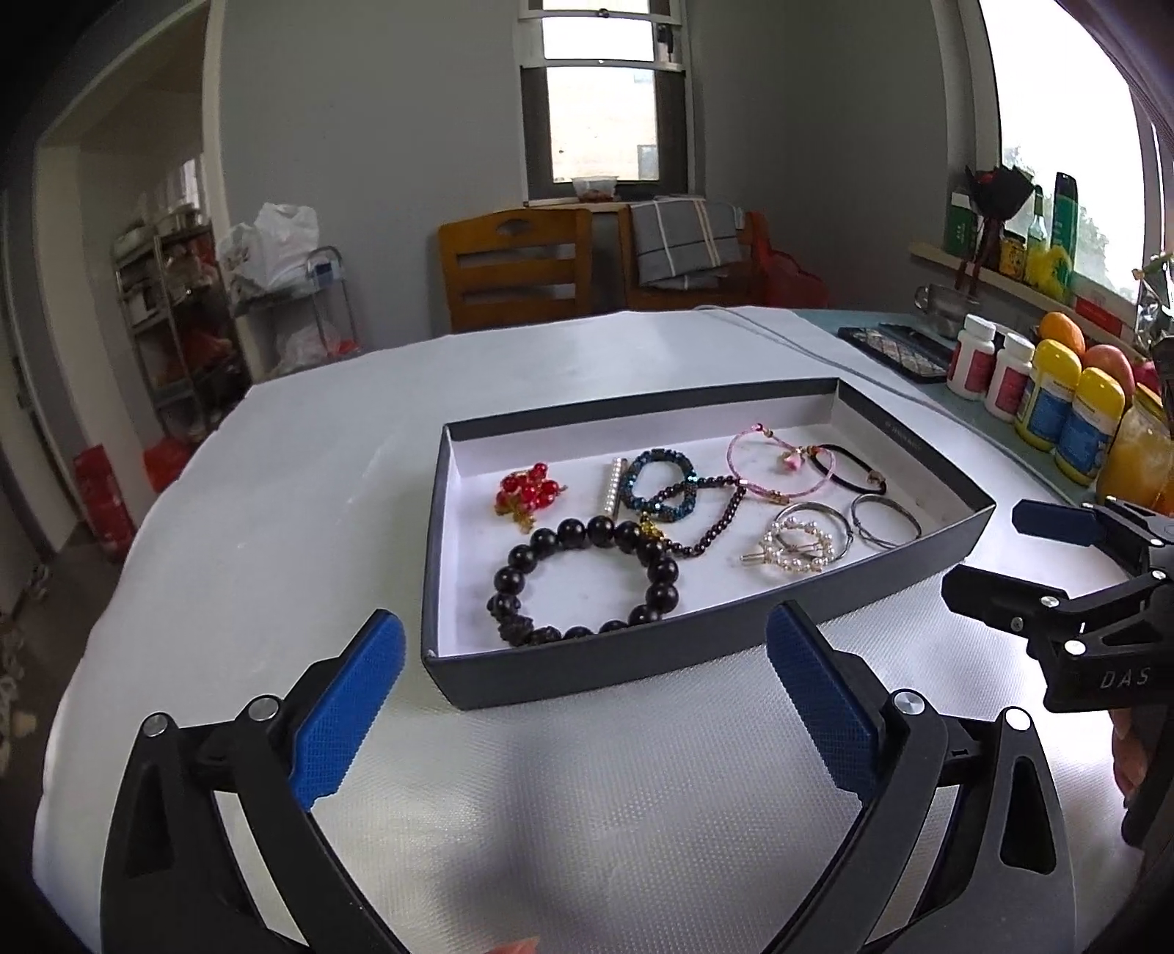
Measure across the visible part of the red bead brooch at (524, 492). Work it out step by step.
Real span ≈ 2.9 cm
Edge pixels: (506, 476), (544, 509)
Span in the image = √((544 − 506)² + (509 − 476)²) = 50 px
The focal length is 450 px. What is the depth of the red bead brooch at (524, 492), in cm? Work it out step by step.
Depth = focal length × real span ÷ span in the image = 450 × 2.9 ÷ 50 = 26.1 cm
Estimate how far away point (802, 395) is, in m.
0.31
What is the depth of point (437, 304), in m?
1.18
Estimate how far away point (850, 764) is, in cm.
6.0
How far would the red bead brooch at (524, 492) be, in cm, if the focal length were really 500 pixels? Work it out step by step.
Depth = focal length × real span ÷ span in the image = 500 × 2.9 ÷ 50 = 29.0 cm
